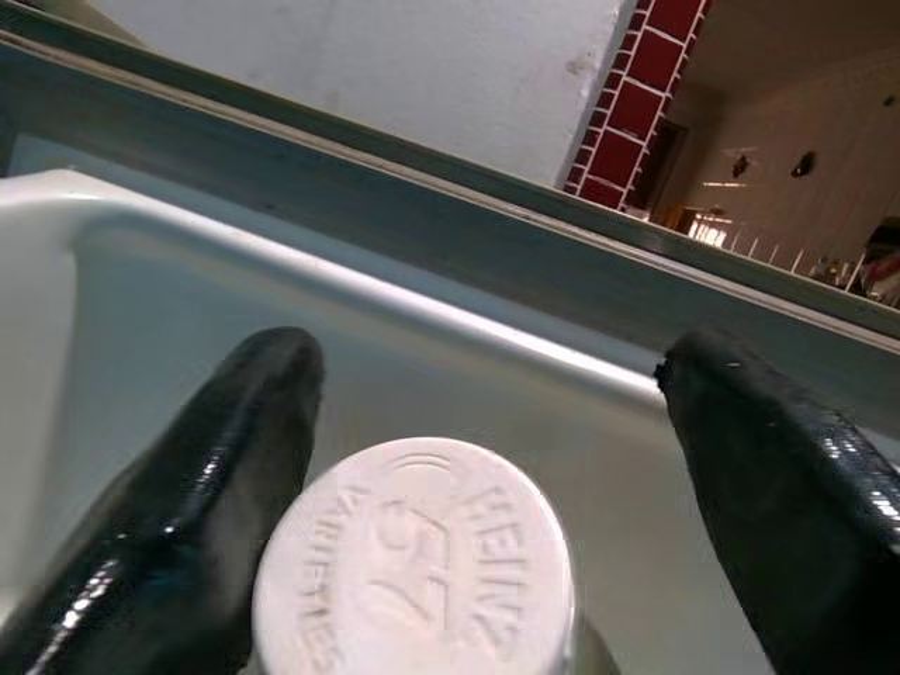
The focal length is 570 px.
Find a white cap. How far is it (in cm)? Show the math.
Location: (414, 561)
Endpoints: (265, 556), (570, 556)
Span in the image = 570 - 265 = 305 px
True span ~ 3.7 cm
Depth = focal length * true span / span in the image = 570 * 3.7 / 305 = 6.9 cm
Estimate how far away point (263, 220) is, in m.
0.16
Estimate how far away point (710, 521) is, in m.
0.09
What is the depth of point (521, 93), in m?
0.64
